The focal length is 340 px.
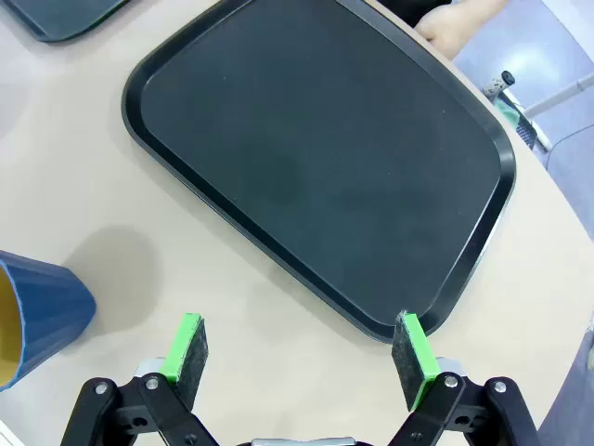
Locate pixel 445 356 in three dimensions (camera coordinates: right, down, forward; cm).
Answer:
(14.2, 12.1, 28.4)

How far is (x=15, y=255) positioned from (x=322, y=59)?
11.58 inches

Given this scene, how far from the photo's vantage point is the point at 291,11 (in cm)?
28.9

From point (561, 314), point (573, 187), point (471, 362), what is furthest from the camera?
point (573, 187)

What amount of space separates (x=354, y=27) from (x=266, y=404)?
365mm

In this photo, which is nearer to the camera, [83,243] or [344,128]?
[83,243]

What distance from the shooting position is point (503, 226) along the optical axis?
0.32m

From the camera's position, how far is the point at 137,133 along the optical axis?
0.24 metres

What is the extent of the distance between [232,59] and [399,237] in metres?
0.22

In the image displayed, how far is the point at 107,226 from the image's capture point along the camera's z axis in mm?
239

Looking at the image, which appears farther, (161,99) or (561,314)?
(561,314)

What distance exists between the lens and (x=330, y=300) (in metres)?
0.25

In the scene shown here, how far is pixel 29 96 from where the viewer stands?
0.761 ft

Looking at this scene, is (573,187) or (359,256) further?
(573,187)

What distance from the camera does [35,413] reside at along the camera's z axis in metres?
0.20

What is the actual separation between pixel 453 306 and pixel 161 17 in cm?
38.9

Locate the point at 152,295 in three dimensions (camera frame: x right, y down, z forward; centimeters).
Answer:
(-11.3, 5.0, 24.1)

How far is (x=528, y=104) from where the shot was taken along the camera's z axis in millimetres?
1511

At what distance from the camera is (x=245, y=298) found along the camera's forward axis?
255 mm

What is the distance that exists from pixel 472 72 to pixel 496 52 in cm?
32.9

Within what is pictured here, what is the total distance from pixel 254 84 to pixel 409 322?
236 millimetres

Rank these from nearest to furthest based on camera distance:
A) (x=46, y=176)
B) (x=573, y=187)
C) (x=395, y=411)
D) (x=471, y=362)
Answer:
(x=46, y=176)
(x=395, y=411)
(x=471, y=362)
(x=573, y=187)

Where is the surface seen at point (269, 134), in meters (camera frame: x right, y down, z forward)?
(-0.023, -0.079, 0.270)
